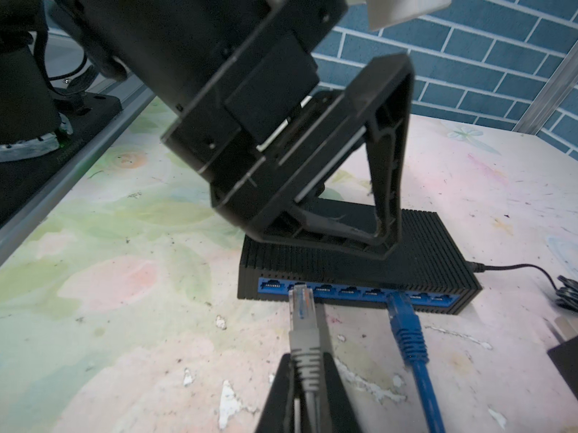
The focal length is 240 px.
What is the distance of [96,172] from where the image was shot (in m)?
0.204

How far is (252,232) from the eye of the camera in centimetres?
7.2

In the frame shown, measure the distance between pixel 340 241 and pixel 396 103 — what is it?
0.170ft

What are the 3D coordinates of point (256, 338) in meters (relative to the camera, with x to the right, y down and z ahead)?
(-0.016, 0.060, 0.126)

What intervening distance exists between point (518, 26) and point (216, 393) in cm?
67.2

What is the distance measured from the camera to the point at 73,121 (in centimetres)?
23.0

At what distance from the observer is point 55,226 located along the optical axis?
161mm

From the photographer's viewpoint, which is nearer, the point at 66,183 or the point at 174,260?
the point at 174,260

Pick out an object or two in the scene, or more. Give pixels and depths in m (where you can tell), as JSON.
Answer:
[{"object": "switch", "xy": [432, 254], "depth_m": 0.148}, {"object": "blue Ethernet plug", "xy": [405, 329], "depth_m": 0.121}, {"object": "blue port strip", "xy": [349, 291], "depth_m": 0.139}, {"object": "grey Ethernet plug", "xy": [303, 329]}, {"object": "floral mat", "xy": [120, 280], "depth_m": 0.140}]

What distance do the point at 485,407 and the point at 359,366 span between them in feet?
0.219

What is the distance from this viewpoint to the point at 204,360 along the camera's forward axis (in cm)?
11.6

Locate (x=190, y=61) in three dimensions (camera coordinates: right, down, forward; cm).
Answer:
(-3.2, -4.7, 8.3)

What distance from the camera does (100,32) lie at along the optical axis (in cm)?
8.5

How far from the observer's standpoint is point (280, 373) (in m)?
0.079

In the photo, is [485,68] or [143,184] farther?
[485,68]

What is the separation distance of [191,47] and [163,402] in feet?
0.417

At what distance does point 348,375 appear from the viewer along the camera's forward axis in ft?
0.386

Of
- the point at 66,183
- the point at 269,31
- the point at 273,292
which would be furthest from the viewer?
the point at 66,183
